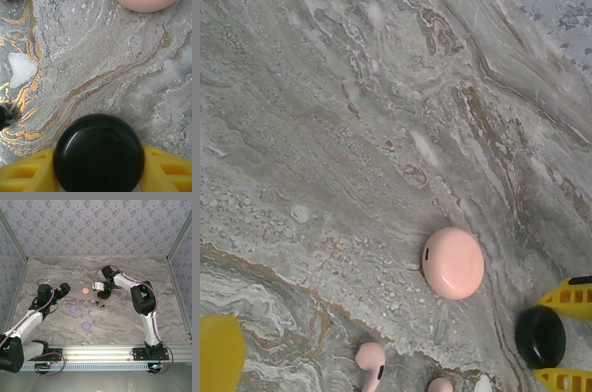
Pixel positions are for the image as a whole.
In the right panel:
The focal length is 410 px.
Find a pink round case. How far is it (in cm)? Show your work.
Location: (452, 262)
Edge pixels: (452, 227), (452, 299)
Span in pixels = 299 − 227 = 72 px
Real span ≈ 4.9 cm
Distance from the camera = focal length × real span ÷ span in pixels = 410 × 4.9 ÷ 72 = 27.9 cm
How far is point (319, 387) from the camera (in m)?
0.212
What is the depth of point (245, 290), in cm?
20.1
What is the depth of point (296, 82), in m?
0.251
